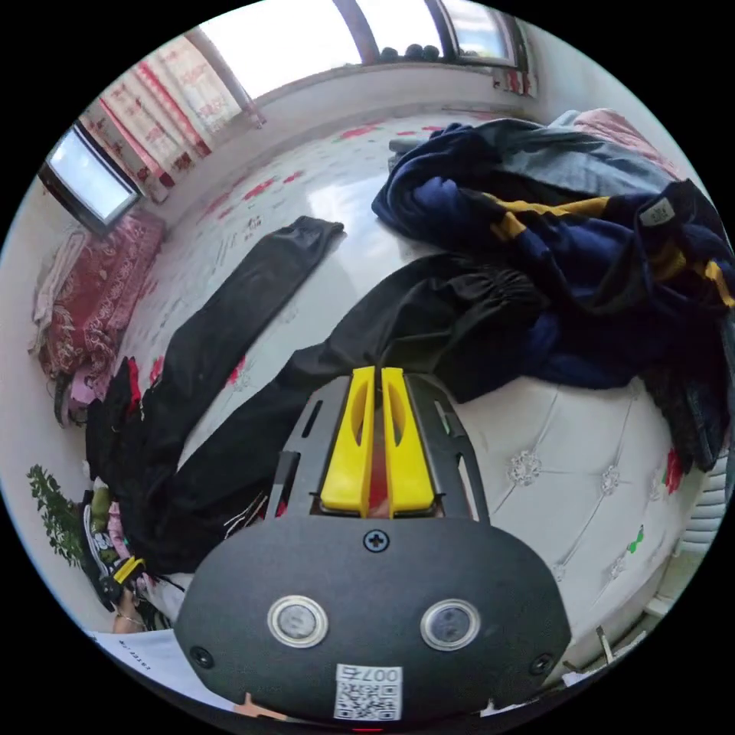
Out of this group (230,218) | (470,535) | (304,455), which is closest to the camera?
(470,535)

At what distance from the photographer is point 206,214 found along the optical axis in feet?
2.31

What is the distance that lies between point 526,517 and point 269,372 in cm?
34.6

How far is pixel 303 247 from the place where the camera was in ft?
1.01

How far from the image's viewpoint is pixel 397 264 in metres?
0.28

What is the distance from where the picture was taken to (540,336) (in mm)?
174

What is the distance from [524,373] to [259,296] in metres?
0.39

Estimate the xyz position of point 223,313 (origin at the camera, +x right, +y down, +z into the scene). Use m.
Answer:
(-0.271, -0.115, 0.336)

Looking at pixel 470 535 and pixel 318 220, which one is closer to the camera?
pixel 470 535

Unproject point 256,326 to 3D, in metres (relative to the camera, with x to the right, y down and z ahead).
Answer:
(-0.176, -0.077, 0.305)

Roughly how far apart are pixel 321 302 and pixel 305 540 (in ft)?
0.94

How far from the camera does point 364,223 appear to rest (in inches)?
12.73

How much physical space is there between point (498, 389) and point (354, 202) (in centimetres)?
43.5

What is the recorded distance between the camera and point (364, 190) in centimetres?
36.7

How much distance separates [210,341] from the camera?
12.52 inches

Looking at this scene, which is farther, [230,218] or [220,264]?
[230,218]

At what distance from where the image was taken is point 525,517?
0.15m

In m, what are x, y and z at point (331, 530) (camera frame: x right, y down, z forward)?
(-0.010, 0.040, 0.047)

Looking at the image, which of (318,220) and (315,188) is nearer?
(318,220)

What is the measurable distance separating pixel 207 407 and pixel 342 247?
1.123ft

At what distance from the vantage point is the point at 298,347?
0.905 feet

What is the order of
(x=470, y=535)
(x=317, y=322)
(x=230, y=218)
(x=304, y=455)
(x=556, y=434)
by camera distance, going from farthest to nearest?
(x=230, y=218)
(x=317, y=322)
(x=556, y=434)
(x=304, y=455)
(x=470, y=535)

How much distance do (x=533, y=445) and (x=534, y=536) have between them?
0.308 ft
